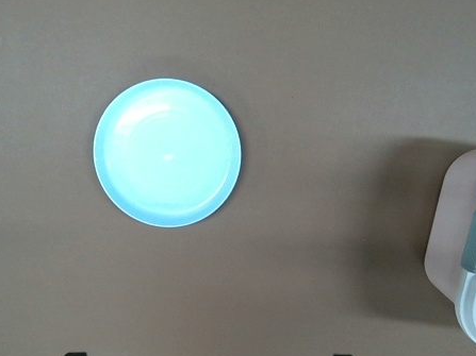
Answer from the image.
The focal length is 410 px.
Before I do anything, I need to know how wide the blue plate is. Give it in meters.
0.185 m
